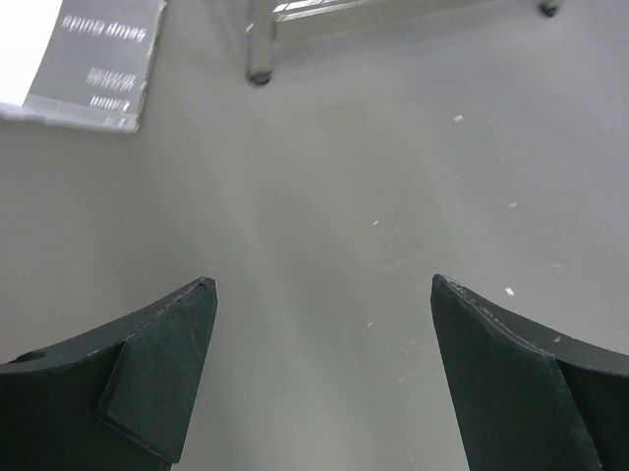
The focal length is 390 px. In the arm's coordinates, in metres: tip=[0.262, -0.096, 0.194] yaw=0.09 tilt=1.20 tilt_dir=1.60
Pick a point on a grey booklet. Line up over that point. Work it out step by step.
Grey booklet: pixel (77, 56)
Where the gripper would land: (288, 328)
Offset right in the image ≈ -0.198 m
Offset up in the image ≈ 0.231 m
Image right, in the arm's axes = (cos(yaw), sin(yaw)) = (cos(0.09), sin(0.09)) = (0.996, 0.090)
Image up, in the arm's axes = (-sin(yaw), cos(yaw)) = (-0.090, 0.996)
Move = offset right × image right + offset up × image up = -0.198 × (0.996, 0.090) + 0.231 × (-0.090, 0.996) = (-0.218, 0.212) m
Goal = tip + move = (0.262, -0.096) + (-0.218, 0.212) = (0.044, 0.116) m
Length of the move = √((-0.218)² + 0.212²) = 0.304 m
Lined up to begin with (within 0.02 m)? 0.304 ≥ 0.02, so no
